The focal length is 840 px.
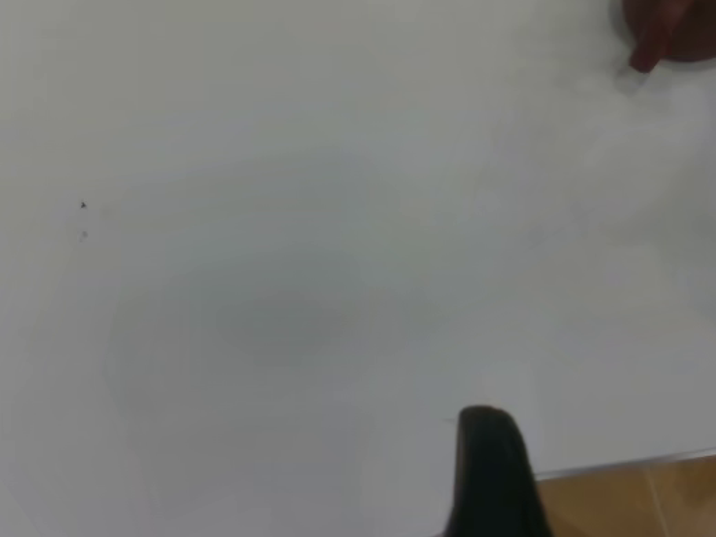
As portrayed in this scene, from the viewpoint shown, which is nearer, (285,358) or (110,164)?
(285,358)

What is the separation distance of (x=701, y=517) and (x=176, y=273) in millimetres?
1252

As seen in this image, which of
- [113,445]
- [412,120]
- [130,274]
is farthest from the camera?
[412,120]

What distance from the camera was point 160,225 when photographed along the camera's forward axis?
0.532 m

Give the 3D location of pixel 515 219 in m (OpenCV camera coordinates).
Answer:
(0.100, -0.031, 0.537)

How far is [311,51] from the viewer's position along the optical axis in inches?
23.22

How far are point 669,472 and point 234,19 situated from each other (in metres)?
1.222

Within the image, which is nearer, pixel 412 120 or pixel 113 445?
pixel 113 445

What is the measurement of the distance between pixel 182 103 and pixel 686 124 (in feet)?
1.104

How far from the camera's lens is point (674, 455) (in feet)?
1.565

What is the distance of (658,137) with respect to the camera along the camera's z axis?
22.18 inches

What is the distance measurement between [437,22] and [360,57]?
62mm

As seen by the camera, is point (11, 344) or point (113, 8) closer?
point (11, 344)

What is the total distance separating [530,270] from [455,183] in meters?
0.076

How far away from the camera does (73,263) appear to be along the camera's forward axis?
1.707ft

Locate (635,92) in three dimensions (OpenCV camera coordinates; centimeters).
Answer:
(18.8, -11.9, 57.8)

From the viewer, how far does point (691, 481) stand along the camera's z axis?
149.0 cm

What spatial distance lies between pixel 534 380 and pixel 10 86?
1.299 ft

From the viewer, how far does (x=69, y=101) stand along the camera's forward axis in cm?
57.0

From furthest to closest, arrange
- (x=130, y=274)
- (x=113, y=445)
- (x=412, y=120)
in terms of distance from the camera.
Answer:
1. (x=412, y=120)
2. (x=130, y=274)
3. (x=113, y=445)

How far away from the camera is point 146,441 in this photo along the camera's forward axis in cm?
47.5

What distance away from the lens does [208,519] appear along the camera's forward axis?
458mm

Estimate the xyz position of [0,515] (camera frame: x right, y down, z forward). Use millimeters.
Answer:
(-193, 134, 458)
